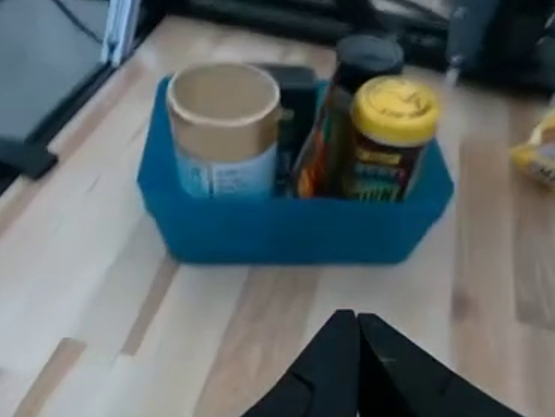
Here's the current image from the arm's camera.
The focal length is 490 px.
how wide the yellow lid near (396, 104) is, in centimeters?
Close to 4.5cm.
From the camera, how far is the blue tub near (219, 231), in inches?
That's 11.5in.
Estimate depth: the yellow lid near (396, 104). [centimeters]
Its depth is about 26.5cm.
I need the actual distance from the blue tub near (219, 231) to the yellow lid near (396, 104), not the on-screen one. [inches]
I get 4.9in.
